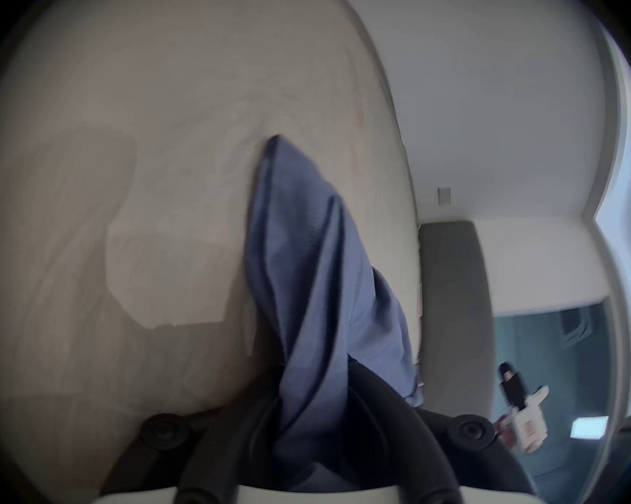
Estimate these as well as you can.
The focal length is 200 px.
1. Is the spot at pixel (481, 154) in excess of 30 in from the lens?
Yes
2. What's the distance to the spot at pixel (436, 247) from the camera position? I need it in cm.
149.5
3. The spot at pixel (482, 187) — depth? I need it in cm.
129.0
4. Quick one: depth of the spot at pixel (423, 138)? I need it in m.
1.196
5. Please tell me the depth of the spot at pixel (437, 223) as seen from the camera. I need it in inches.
63.3
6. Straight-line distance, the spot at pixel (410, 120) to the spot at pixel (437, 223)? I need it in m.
0.925
